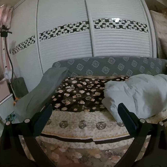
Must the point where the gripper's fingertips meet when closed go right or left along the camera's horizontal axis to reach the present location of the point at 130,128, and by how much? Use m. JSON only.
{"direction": "right", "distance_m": 0.051}

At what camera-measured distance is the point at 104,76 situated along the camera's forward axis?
32.86 inches

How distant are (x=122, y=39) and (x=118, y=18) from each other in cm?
35.6

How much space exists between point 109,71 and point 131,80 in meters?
0.427

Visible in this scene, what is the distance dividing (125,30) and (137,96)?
1042mm

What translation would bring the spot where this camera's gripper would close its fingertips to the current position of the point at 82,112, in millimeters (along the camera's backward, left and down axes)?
(-297, 8, 128)

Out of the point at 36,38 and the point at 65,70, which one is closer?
the point at 65,70

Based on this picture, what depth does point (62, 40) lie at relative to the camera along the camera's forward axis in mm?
1073

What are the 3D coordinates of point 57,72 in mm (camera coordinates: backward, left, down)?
(-741, 252, -104)

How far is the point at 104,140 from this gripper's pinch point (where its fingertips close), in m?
0.244

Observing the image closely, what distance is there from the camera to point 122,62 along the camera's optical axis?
79.9cm

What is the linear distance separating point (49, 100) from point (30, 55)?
121.7 cm

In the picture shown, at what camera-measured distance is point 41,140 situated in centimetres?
24.7

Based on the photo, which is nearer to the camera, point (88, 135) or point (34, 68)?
point (88, 135)

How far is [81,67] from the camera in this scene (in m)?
0.897

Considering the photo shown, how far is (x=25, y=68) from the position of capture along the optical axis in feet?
4.384

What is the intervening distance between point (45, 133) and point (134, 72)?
38.78 inches

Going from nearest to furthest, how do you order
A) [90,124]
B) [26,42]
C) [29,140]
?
[29,140] < [90,124] < [26,42]

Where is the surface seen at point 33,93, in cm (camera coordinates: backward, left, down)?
(-54.4, 40.6, 8.1)

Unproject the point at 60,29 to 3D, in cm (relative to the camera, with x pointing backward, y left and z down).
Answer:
(-99.9, 36.8, -85.1)

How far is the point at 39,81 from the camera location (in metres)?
1.412

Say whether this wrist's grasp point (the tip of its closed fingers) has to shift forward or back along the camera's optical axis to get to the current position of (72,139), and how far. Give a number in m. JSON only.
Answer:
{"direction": "forward", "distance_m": 0.136}

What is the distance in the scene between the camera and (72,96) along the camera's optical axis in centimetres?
58.3

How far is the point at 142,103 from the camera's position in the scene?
29.0cm

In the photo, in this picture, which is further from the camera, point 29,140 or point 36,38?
point 36,38

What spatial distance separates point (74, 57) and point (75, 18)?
0.635 m

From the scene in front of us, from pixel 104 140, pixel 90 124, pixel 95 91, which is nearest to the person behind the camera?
pixel 104 140
